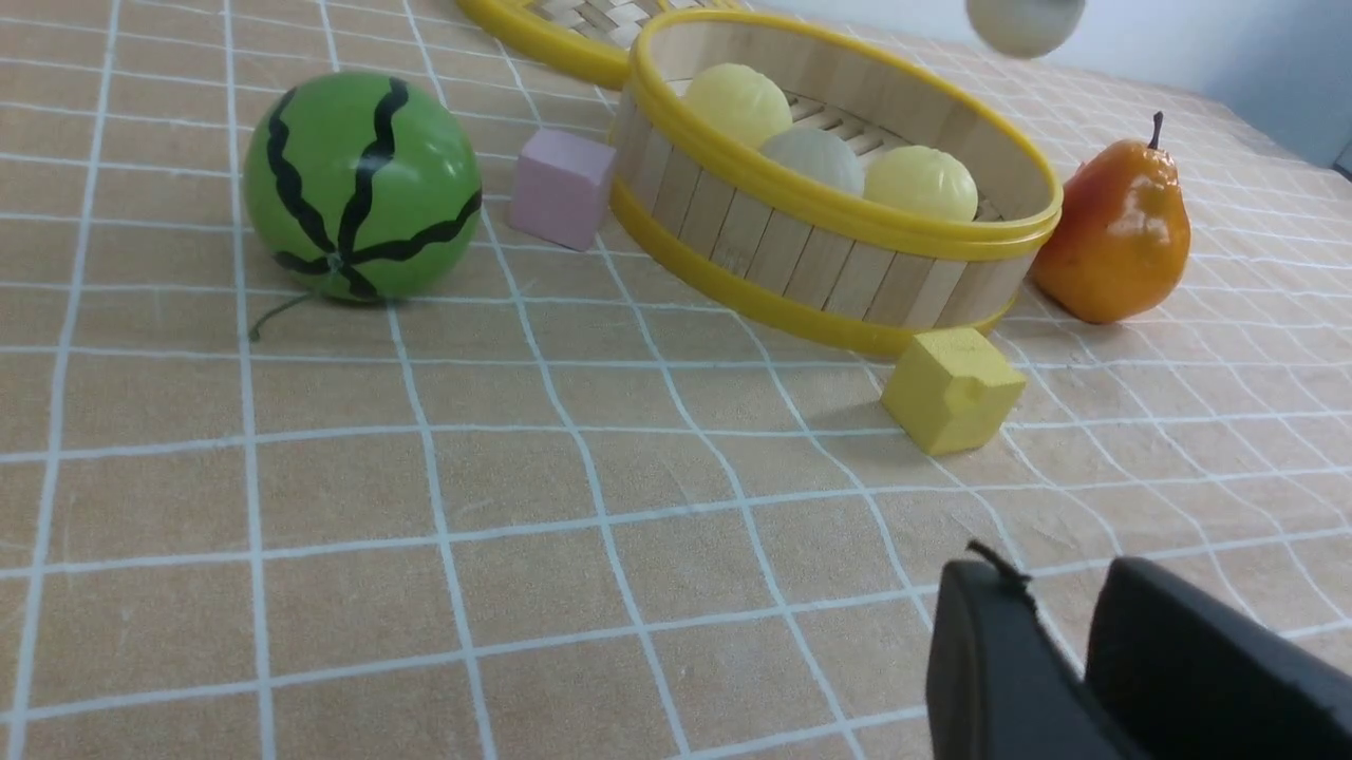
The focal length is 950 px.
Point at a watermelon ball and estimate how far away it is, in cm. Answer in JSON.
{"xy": [363, 188], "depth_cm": 28.6}
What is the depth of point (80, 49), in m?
0.404
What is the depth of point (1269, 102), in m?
1.062
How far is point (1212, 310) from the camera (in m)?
0.568
